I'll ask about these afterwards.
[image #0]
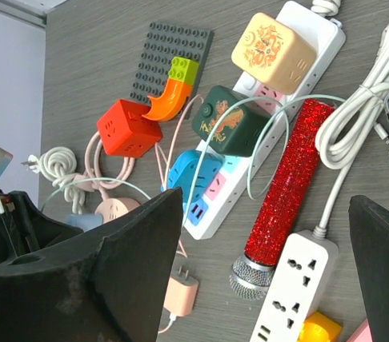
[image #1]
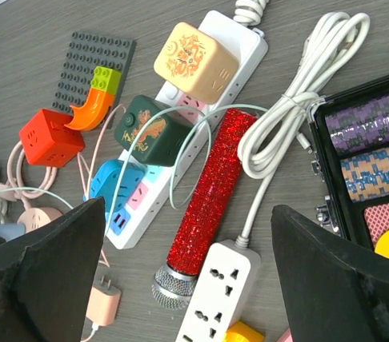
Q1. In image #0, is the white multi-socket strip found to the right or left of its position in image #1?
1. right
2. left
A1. 1. right

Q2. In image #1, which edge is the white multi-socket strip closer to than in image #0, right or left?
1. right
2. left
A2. 2. left

